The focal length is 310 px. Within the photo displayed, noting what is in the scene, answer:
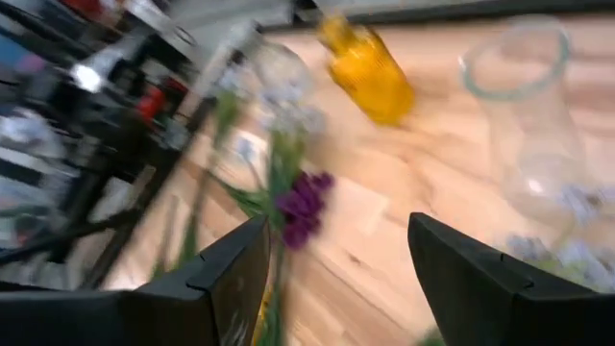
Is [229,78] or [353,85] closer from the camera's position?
[353,85]

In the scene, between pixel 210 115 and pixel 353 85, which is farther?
pixel 210 115

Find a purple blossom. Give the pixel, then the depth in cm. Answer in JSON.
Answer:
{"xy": [303, 206], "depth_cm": 36.8}

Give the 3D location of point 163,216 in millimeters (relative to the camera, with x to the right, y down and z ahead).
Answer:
(-284, 82, 593)

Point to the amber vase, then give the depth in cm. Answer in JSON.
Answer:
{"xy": [370, 67], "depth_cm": 31.2}

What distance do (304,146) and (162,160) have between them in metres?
0.402

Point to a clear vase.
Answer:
(524, 126)

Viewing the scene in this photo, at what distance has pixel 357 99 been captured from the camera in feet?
1.108

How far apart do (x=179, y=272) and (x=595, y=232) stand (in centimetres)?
26.5

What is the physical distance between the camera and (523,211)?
9.45 inches

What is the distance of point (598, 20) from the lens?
264 millimetres

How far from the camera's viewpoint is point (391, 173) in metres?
0.327

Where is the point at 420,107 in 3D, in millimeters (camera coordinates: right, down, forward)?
(119, -73, 339)

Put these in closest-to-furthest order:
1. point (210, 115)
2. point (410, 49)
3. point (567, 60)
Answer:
point (567, 60), point (410, 49), point (210, 115)

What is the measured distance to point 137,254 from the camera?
596mm

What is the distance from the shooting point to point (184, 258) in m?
0.492

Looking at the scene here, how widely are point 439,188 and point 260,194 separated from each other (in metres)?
0.245

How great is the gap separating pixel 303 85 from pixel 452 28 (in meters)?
0.224

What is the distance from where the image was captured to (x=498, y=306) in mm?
62

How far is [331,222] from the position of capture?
0.348 metres
